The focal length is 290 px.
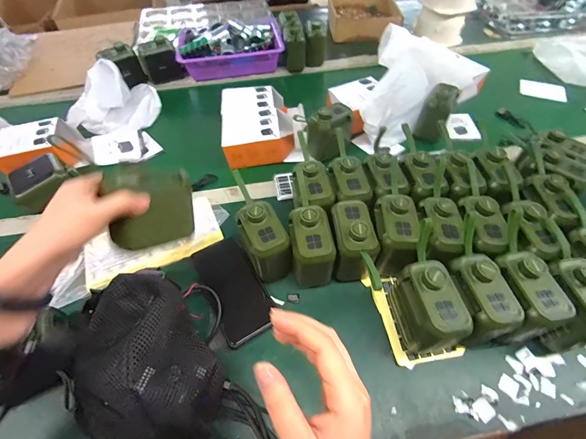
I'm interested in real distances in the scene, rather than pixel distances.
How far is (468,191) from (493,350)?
0.215 metres

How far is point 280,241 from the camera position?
37.6 centimetres

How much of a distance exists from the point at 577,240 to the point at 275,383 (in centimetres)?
43.3

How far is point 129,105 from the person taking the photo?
0.765 m

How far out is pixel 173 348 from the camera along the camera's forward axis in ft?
1.110

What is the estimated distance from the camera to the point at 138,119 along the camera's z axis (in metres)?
0.666

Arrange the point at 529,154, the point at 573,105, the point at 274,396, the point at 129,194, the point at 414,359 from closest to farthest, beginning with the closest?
the point at 274,396
the point at 129,194
the point at 414,359
the point at 529,154
the point at 573,105

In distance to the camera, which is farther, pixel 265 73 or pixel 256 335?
pixel 265 73

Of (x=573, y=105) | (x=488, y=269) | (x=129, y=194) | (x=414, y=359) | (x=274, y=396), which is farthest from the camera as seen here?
(x=573, y=105)

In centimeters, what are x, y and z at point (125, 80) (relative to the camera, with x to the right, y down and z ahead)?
(-43.1, -35.8, 75.1)

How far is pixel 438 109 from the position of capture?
0.561m

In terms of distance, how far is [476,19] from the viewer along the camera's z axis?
1.011 m

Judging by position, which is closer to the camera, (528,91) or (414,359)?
(414,359)

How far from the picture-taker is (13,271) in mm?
247

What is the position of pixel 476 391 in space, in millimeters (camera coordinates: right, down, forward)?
(219, 206, 348)

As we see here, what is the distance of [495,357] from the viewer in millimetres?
370

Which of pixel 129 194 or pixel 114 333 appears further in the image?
pixel 114 333

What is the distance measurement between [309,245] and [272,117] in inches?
12.71

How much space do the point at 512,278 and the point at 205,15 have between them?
48.29 inches

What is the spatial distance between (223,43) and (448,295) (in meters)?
0.774

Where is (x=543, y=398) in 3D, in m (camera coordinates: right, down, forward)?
(0.295, 0.211, 0.343)

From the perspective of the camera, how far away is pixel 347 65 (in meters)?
0.835

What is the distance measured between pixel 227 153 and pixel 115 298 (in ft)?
1.050
